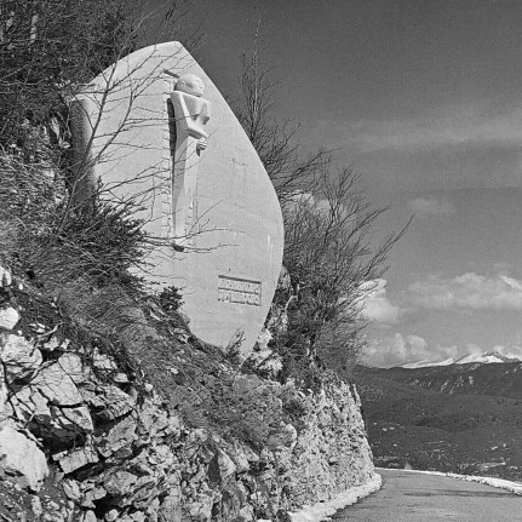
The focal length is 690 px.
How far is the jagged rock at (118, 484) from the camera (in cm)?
559.8
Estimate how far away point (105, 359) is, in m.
5.789
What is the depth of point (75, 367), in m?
5.398
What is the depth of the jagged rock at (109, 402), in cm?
567.6
